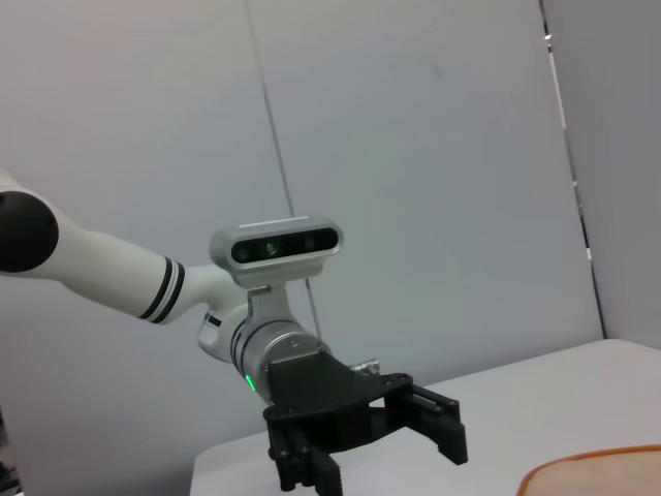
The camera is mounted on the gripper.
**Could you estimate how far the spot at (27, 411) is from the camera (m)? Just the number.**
0.823

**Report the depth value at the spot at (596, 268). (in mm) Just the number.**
918

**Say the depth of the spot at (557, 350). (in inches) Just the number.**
36.7

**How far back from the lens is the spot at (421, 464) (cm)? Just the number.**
66.3

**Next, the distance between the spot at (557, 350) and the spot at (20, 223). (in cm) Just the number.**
75.2

